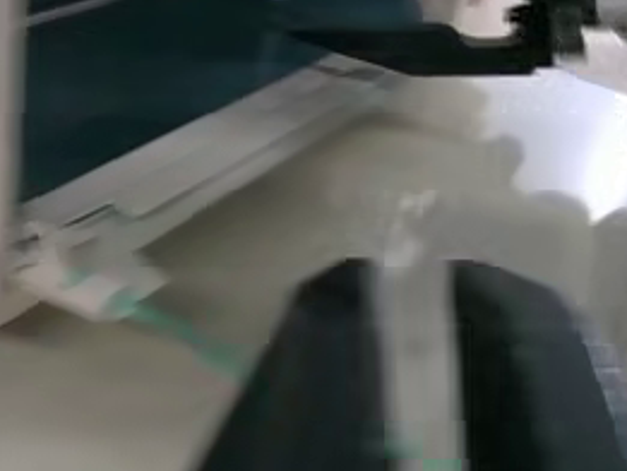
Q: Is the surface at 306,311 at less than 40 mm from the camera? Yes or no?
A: no
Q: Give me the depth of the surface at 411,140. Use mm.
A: 368 mm
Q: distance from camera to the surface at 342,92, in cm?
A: 31.3 cm
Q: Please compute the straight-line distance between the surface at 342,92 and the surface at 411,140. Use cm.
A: 6.3 cm
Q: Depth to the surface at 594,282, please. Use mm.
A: 295 mm
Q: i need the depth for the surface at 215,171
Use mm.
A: 252 mm
